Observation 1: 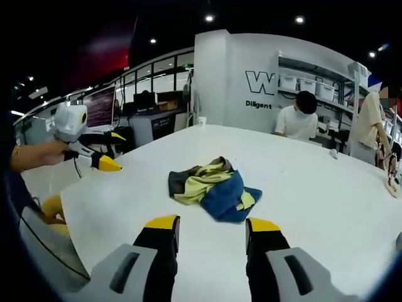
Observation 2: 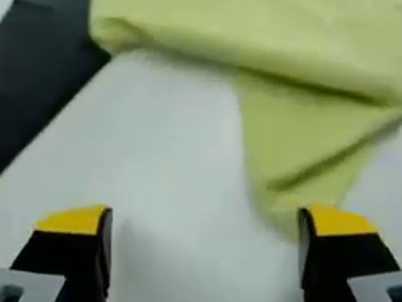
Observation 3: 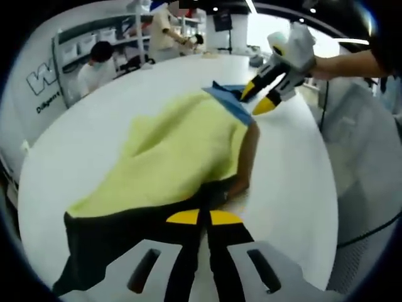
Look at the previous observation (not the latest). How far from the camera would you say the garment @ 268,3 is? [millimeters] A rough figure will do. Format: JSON {"result_mm": 198}
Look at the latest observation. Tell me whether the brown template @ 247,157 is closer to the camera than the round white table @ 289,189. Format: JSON {"result": false}
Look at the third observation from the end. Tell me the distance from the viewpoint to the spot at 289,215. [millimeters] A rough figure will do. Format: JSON {"result_mm": 230}
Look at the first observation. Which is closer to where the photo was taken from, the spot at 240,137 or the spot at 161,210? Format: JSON {"result": "spot at 161,210"}
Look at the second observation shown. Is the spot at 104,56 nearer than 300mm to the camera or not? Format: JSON {"result": true}
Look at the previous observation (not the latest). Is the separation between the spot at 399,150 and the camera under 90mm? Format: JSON {"result": false}
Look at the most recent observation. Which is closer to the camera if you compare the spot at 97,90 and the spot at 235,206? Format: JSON {"result": "spot at 235,206"}
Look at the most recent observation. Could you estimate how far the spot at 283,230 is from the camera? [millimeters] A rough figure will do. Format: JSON {"result_mm": 105}
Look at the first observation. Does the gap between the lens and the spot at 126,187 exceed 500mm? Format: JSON {"result": false}
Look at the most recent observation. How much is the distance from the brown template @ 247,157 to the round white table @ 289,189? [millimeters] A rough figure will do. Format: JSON {"result_mm": 72}
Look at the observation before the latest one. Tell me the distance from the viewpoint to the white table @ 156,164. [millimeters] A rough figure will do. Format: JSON {"result_mm": 158}
